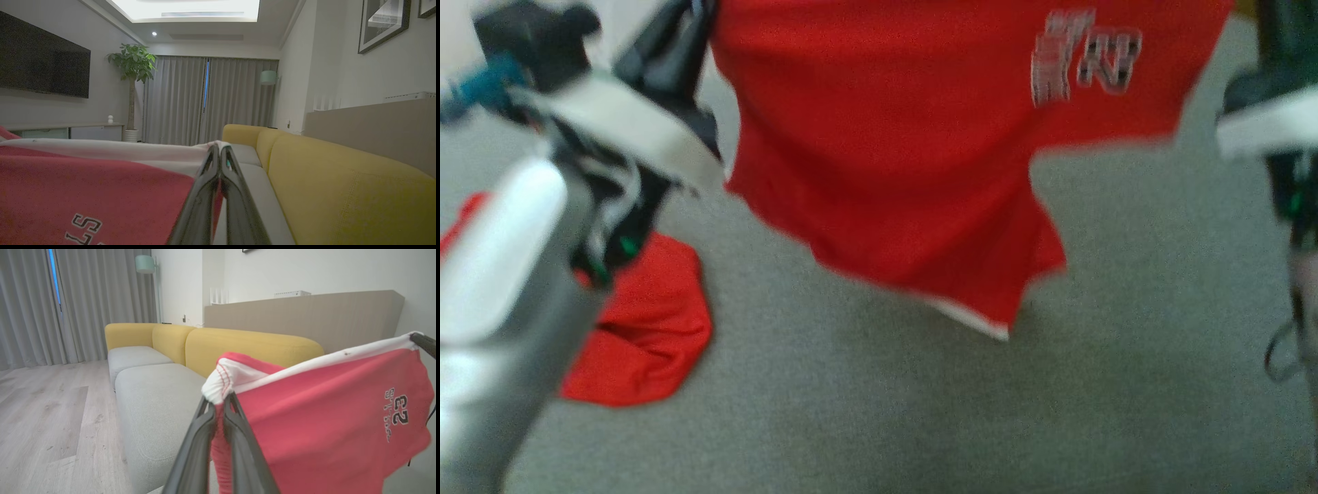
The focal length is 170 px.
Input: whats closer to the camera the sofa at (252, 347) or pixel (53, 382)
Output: The sofa at (252, 347).
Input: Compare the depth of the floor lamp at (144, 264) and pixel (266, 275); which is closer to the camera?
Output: Pixel (266, 275).
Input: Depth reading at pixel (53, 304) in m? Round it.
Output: 2.4 m.
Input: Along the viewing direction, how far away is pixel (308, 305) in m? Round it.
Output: 0.9 m.
